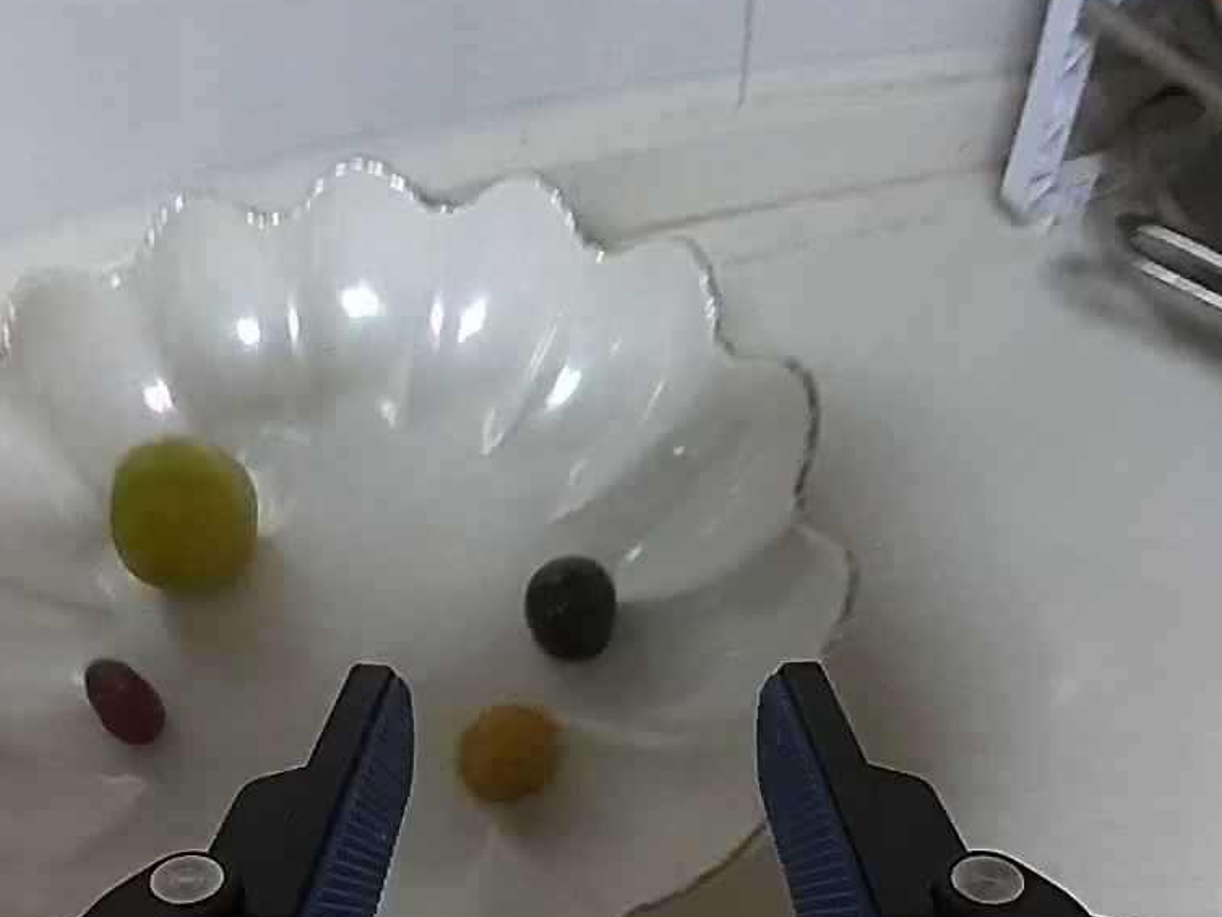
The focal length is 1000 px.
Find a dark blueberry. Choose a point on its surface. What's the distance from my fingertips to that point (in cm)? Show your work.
Where the fingertips would meet: pixel (593, 695), depth ≈ 12.9 cm
Dark blueberry: pixel (572, 607), depth ≈ 27.2 cm
Ahead = object depth − fingertip depth = 27.2 − 12.9 = 14.3 cm
Right of the fingertips ≈ -0.5 cm
Down from the fingertips ≈ 1.5 cm
Distance = √(ahead² + right² + down²) = √(14.3² + (-0.5)² + 1.5²) = 14.4 cm
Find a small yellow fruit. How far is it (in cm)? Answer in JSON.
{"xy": [510, 753], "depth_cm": 24.3}
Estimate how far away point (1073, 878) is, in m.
0.237
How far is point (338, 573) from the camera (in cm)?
30.5
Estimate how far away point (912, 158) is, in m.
0.438
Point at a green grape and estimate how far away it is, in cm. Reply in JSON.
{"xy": [182, 515], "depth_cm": 27.4}
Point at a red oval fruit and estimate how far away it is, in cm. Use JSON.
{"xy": [125, 705], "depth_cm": 25.8}
